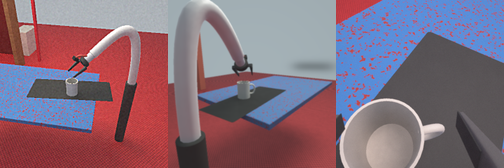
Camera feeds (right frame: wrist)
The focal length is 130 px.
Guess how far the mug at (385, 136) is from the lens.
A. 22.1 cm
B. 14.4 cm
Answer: A
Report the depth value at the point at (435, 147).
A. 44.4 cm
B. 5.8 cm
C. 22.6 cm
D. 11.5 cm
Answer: C
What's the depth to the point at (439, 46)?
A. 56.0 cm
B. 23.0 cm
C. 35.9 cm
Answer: C
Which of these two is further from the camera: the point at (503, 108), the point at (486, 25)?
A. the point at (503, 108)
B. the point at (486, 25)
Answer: B
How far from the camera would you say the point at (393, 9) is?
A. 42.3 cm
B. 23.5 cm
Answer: A
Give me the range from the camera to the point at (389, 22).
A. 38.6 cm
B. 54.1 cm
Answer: A
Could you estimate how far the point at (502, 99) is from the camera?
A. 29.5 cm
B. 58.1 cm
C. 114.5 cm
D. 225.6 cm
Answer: A
